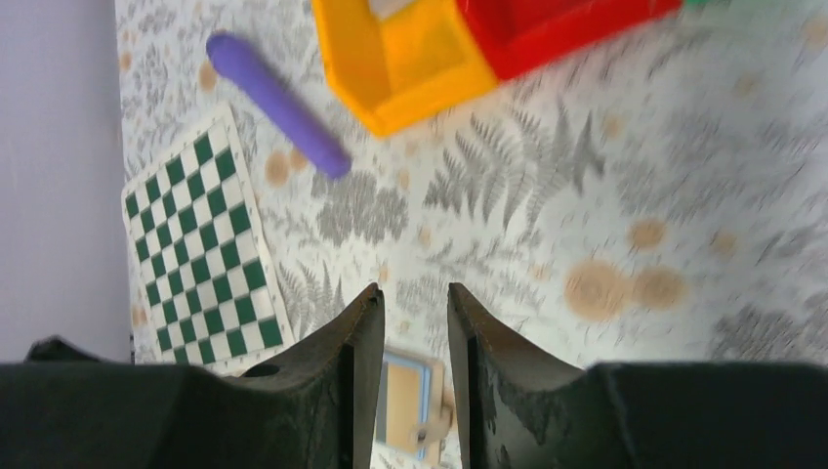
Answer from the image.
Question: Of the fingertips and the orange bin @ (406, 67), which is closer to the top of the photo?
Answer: the orange bin @ (406, 67)

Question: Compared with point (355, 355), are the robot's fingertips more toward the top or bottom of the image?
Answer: top

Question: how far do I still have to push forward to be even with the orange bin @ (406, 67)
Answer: 28.3 cm

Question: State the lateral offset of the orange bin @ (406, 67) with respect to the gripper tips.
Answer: left: 1.0 cm

